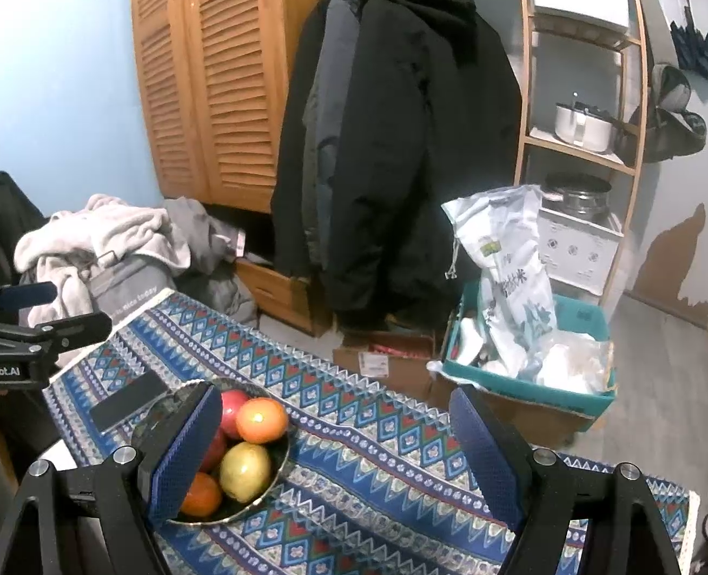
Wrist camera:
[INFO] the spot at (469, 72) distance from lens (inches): 24.5
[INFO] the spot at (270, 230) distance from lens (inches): 46.7
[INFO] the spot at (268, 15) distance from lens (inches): 22.4
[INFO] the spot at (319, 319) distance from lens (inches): 42.6
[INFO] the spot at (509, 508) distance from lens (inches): 2.5
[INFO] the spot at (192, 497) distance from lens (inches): 11.8
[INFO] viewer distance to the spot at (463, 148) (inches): 22.8
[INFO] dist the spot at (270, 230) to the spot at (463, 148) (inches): 31.5
